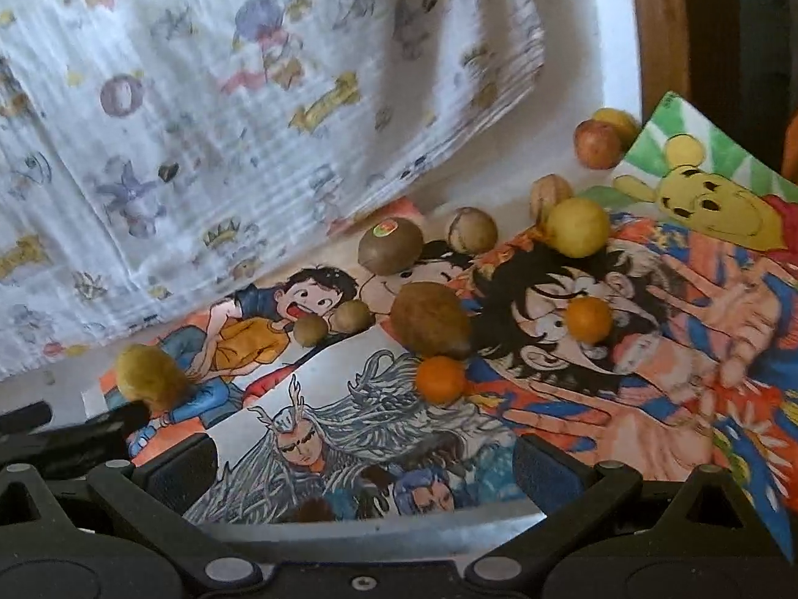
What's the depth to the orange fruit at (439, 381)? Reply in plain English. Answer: Seen from the camera, the orange fruit at (439, 381) lies at a depth of 302 millimetres.
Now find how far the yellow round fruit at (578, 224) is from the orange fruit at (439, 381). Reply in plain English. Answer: The segment joining the orange fruit at (439, 381) and the yellow round fruit at (578, 224) has a length of 198 millimetres.
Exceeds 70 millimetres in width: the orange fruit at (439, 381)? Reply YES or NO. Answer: NO
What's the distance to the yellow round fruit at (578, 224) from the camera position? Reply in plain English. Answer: The estimated depth of the yellow round fruit at (578, 224) from the camera is 365 millimetres.
